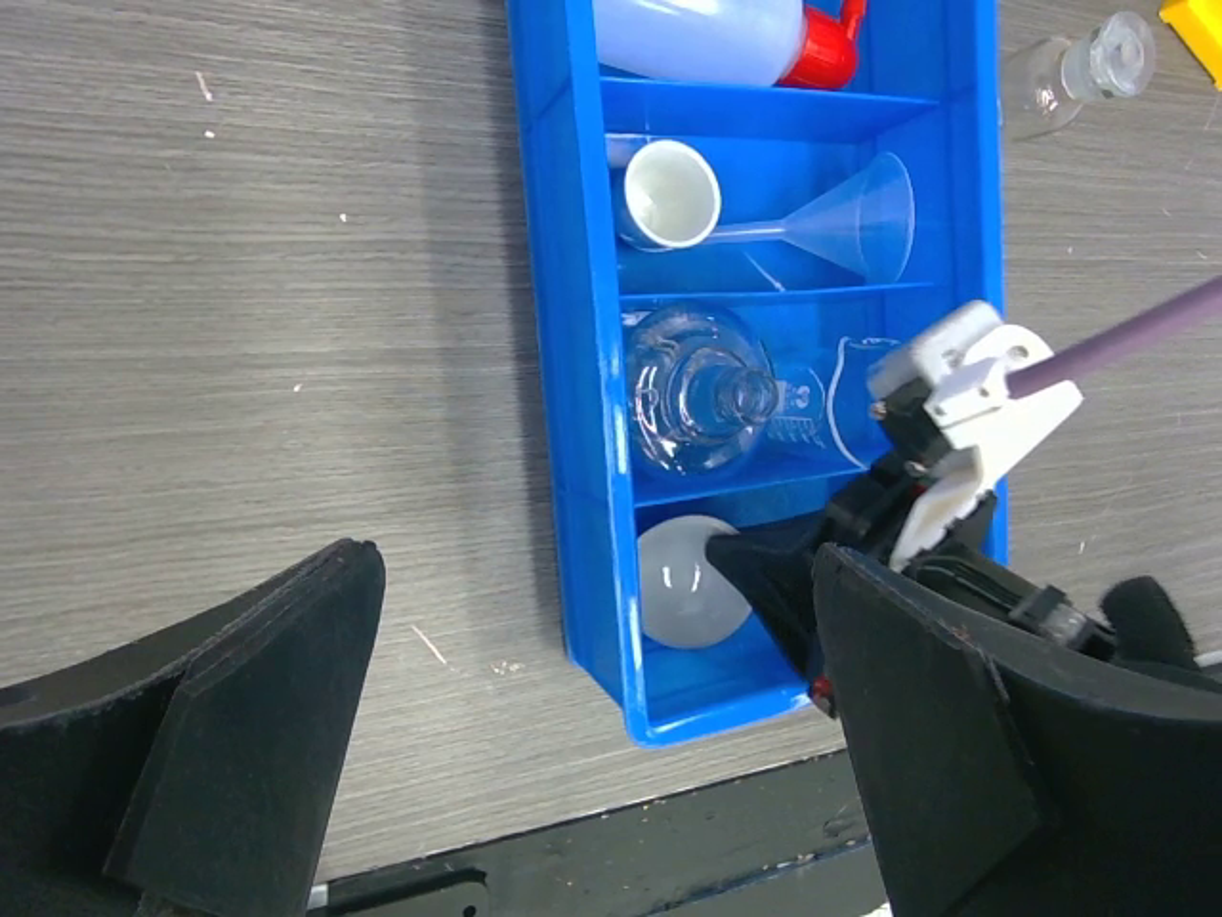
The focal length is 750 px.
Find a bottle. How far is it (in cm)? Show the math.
Location: (1062, 75)
Opposite edges: (1058, 36), (1087, 102)
Apparent size = sqrt((1087 - 1058)^2 + (102 - 36)^2) = 72 px
True size ≈ 3.6 cm
Distance from the camera = focal length * true size / apparent size = 750 * 3.6 / 72 = 37.5 cm
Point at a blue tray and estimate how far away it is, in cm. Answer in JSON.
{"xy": [919, 100], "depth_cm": 33.6}
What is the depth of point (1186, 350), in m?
0.521
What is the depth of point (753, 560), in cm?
32.4
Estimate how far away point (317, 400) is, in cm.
31.0
